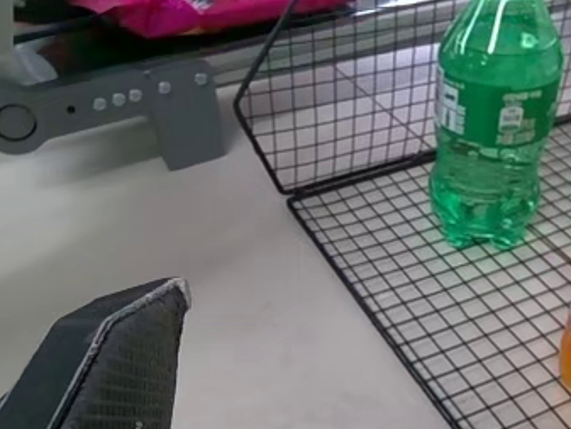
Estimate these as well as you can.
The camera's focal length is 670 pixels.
Could you estimate how far pixel (263, 172) is from the camera? Round it. -> 0.44 m
Based on this photo, what's the distance between pixel (85, 255) and pixel (95, 139)? Round it. -> 0.13 m
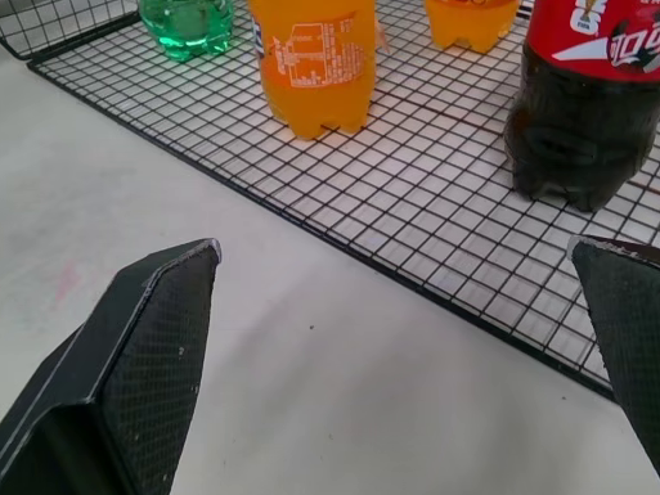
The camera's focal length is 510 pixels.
Could you estimate how far pixel (182, 437) is from the camera? Round it. -> 0.08 m
Based on this photo, what's the distance between pixel (182, 437) and pixel (323, 408)? Round it. -> 0.09 m
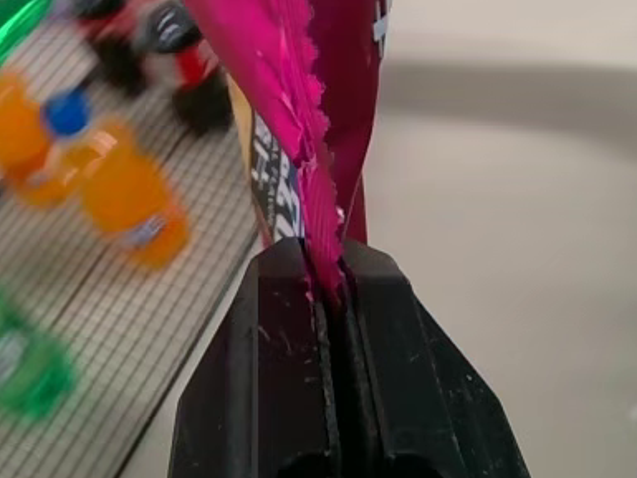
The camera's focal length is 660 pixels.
Could you estimate how far pixel (116, 310) is from the camera? Round it. -> 0.47 m
Based on this photo, what's the distance between pixel (114, 95) and pixel (116, 310)? Round it. -> 0.22 m
